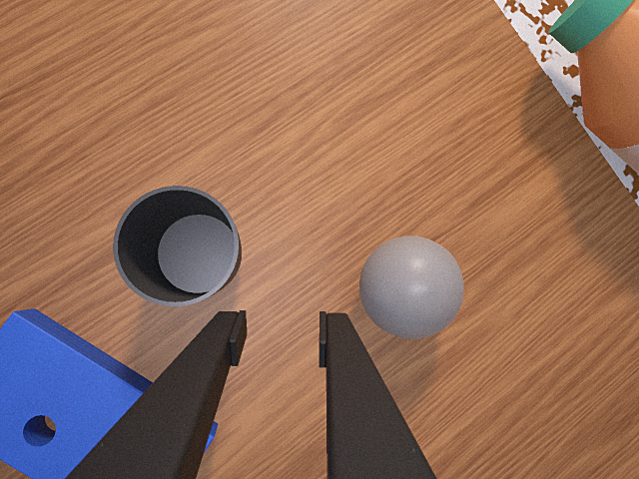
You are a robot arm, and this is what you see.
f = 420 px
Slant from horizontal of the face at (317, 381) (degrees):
0 degrees
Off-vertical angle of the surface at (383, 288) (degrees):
41 degrees
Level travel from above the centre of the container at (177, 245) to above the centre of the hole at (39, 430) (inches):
3.2 inches
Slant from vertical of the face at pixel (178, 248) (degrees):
90 degrees
